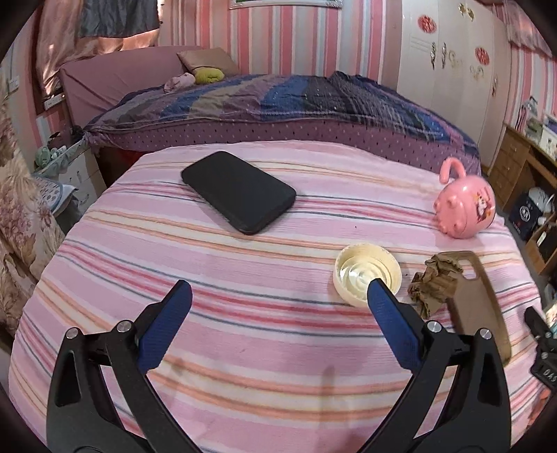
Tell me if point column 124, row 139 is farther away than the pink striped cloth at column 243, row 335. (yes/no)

yes

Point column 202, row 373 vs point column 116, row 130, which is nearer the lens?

Point column 202, row 373, by the look of it.

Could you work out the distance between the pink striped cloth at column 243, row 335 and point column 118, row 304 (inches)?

5 inches

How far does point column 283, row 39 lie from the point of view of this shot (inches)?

Estimated at 72 inches.

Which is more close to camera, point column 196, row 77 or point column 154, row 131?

Point column 154, row 131, by the look of it.

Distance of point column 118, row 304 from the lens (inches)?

Its depth is about 6 inches.

